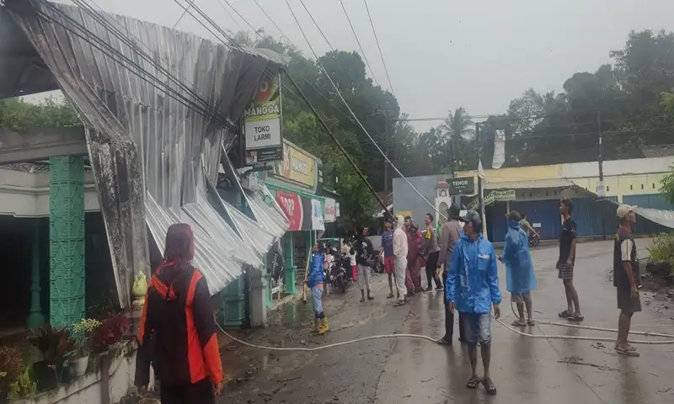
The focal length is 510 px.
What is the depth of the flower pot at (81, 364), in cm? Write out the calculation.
Opposite edges: (82, 356), (77, 377)
Real span ≈ 20.2 cm
Span in the image = √((82 - 77)² + (377 - 356)²) = 22 px
Distance from the camera = focal length · real span / span in the image = 510 · 20.2 / 22 = 468.3 cm
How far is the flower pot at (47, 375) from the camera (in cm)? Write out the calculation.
Opposite edges: (40, 360), (49, 389)
Real span ≈ 27.3 cm
Span in the image = √((49 - 40)² + (389 - 360)²) = 30 px
Distance from the camera = focal length · real span / span in the image = 510 · 27.3 / 30 = 464.1 cm
